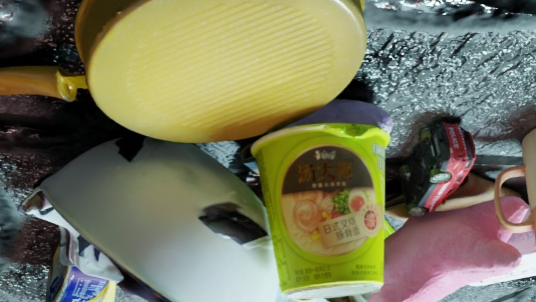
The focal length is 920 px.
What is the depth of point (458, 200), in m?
0.967
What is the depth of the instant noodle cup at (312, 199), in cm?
72.1
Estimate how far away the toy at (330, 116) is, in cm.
75.1
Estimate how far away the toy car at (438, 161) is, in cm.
85.3
